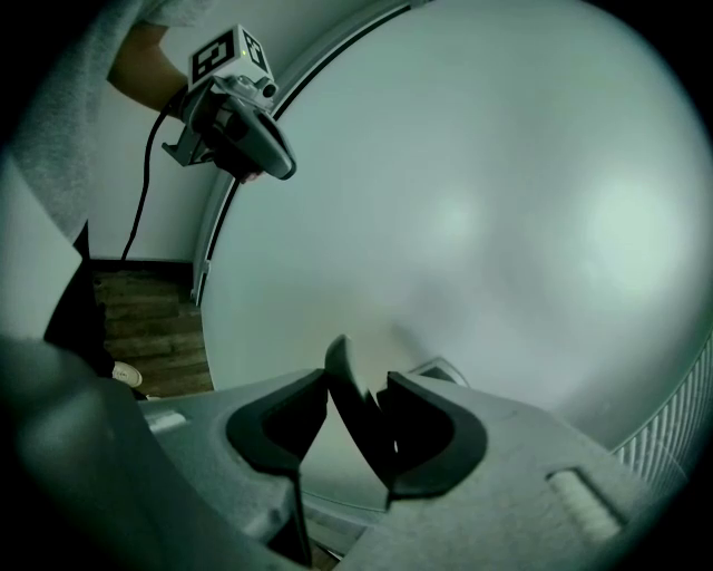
Estimate the camera's range to the lever handle at (352, 414). Use centimeters.
9.0cm, roughly.
Between the spot at (224, 228) and the spot at (291, 171), which is further from where the shot was taken?
The spot at (224, 228).
What's the 3D distance the spot at (291, 171) to the spot at (215, 278) (centimeters)?
Approximately 63.9cm.
Find the depth of the spot at (440, 215). Use centimeters.
The camera is 14.7cm from the spot at (440, 215).
Work out whether the spot at (510, 240) or the spot at (315, 129) is the more distant one.
My answer is the spot at (315, 129).
For this image, determine the depth of the spot at (257, 185). Use centimeters.
It's 37.2cm away.
Find the depth of the spot at (215, 278). Use centimeters.
I'd say 54.8cm.
